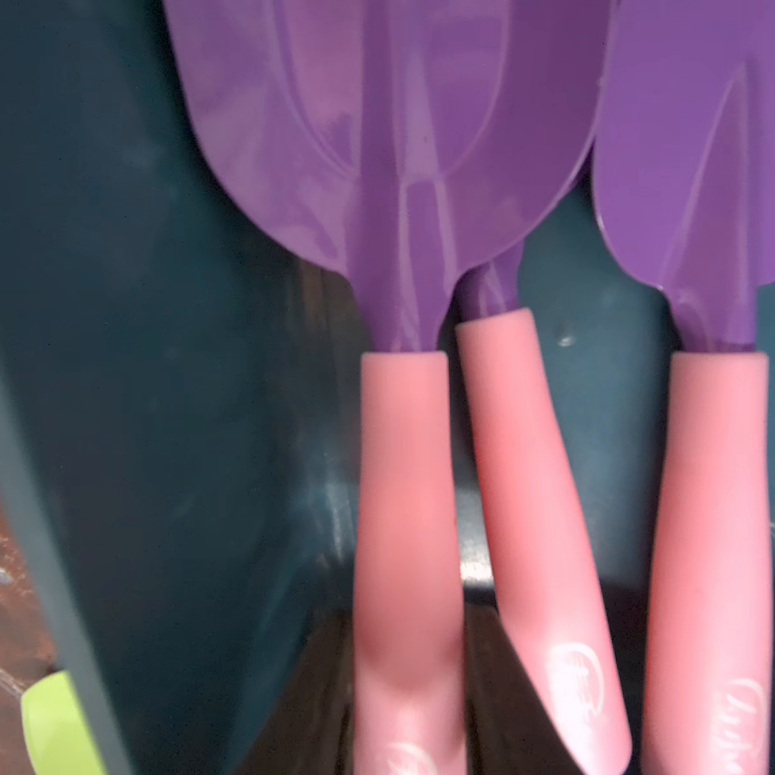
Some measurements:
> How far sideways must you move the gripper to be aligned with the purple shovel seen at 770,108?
right 6.8 centimetres
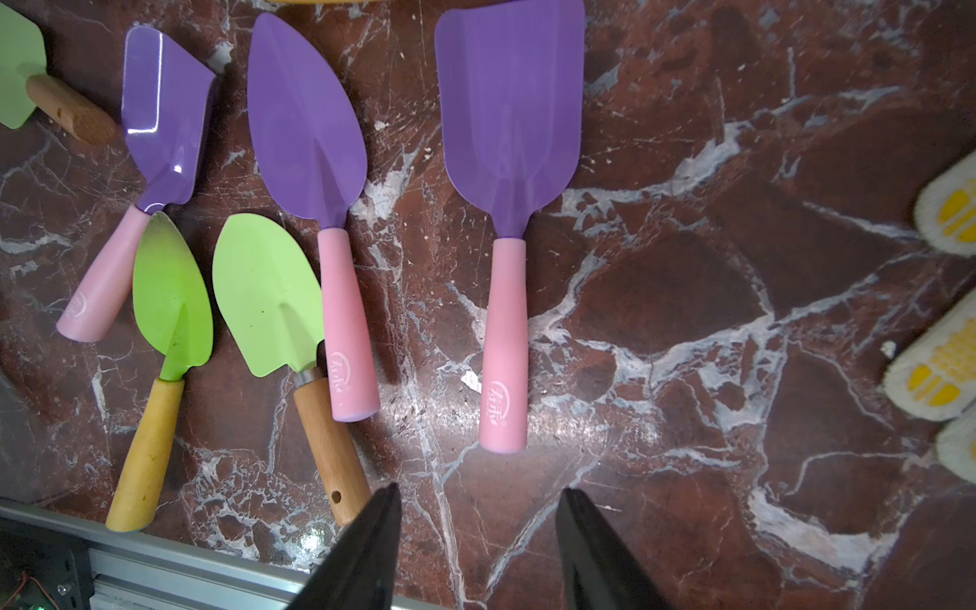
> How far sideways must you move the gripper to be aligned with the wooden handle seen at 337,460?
left 8.4 centimetres
